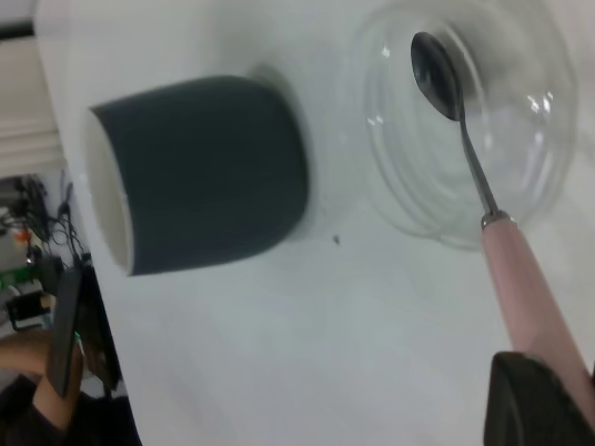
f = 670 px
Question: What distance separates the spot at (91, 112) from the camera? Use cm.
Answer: approx. 29.5 cm

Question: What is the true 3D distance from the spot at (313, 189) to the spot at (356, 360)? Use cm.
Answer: approx. 8.4 cm

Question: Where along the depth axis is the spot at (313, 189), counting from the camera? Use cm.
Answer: approx. 31.5 cm

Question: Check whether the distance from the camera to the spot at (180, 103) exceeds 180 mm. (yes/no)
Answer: yes

